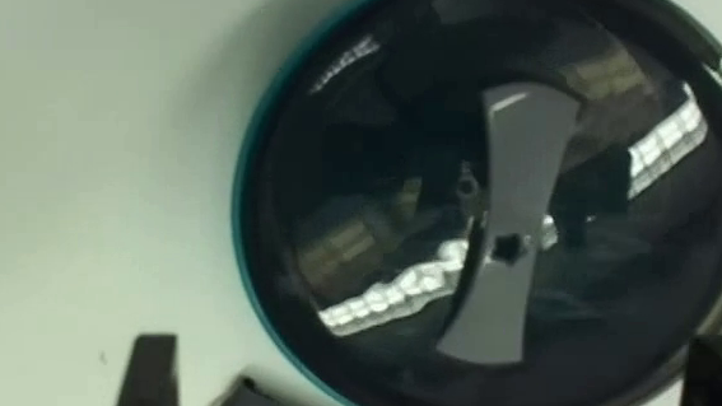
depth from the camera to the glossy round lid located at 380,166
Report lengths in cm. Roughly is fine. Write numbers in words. Twenty centimetres
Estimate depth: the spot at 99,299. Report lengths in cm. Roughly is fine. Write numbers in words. Twenty-four centimetres
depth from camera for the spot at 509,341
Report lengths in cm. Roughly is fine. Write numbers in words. Twenty-one centimetres
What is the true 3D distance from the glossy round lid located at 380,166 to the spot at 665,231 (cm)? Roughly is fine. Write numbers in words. Six centimetres
